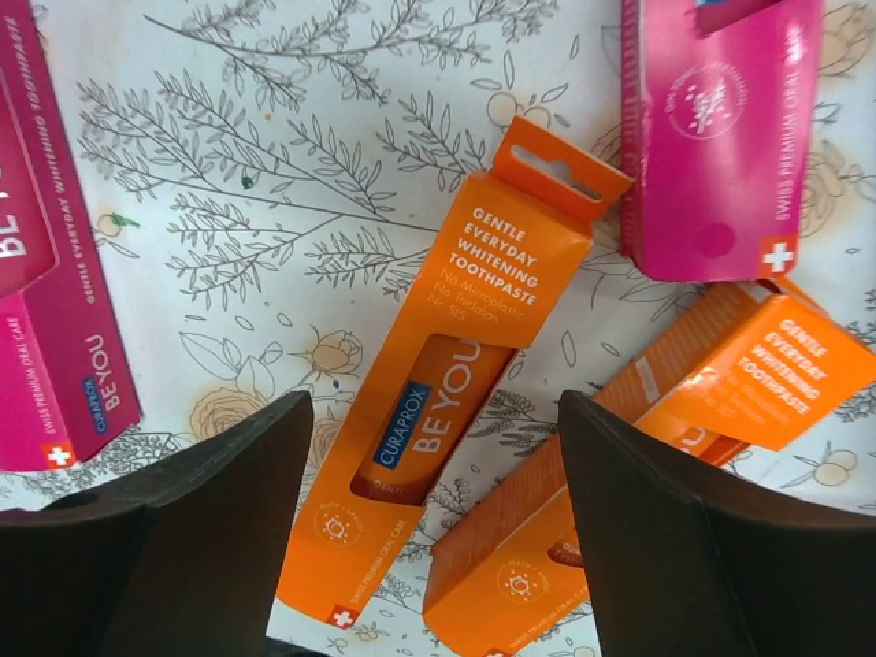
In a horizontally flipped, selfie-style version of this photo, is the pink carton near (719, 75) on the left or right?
Left
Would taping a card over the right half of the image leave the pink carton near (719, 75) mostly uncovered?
No
